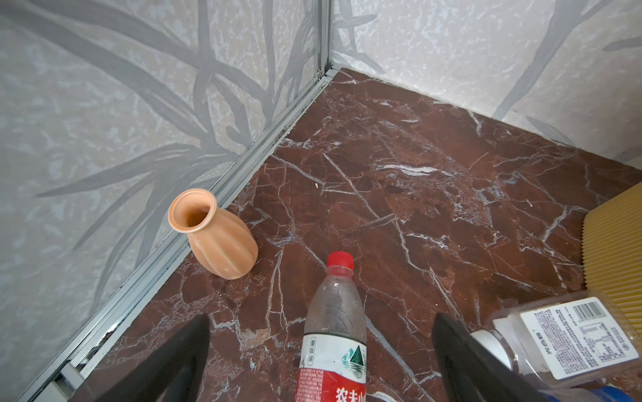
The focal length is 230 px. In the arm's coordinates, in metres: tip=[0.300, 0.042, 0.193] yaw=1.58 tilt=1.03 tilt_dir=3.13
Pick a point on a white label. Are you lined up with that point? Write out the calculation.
White label: pixel (333, 353)
Going straight down, the gripper lands at: (314, 343)
Error right in the picture ≈ 0.016 m
Error up in the picture ≈ -0.008 m
Picture right, in the arm's axes = (cos(yaw), sin(yaw)) = (cos(1.58), sin(1.58)) = (-0.009, 1.000)
Picture up, in the arm's axes = (-sin(yaw), cos(yaw)) = (-1.000, -0.009)
Move = error right × picture right + error up × picture up = 0.016 × (-0.009, 1.000) + (-0.008) × (-1.000, -0.009) = (0.008, 0.016) m
Goal = tip + move = (0.300, 0.042) + (0.008, 0.016) = (0.308, 0.058) m
Distance to move = √(0.008² + 0.016²) = 0.018 m
Lined up (within 0.02 m)? 0.018 < 0.02, so yes
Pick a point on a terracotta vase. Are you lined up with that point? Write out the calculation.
Terracotta vase: pixel (219, 236)
Going straight down, the gripper lands at: (314, 343)
Error right in the picture ≈ -0.086 m
Error up in the picture ≈ 0.077 m
Picture right, in the arm's axes = (cos(yaw), sin(yaw)) = (cos(1.58), sin(1.58)) = (-0.009, 1.000)
Picture up, in the arm's axes = (-sin(yaw), cos(yaw)) = (-1.000, -0.009)
Move = error right × picture right + error up × picture up = -0.086 × (-0.009, 1.000) + 0.077 × (-1.000, -0.009) = (-0.076, -0.087) m
Goal = tip + move = (0.300, 0.042) + (-0.076, -0.087) = (0.224, -0.045) m
Distance to move = √((-0.076)² + (-0.087)²) = 0.116 m
Lined up (within 0.02 m)? 0.116 ≥ 0.02, so no
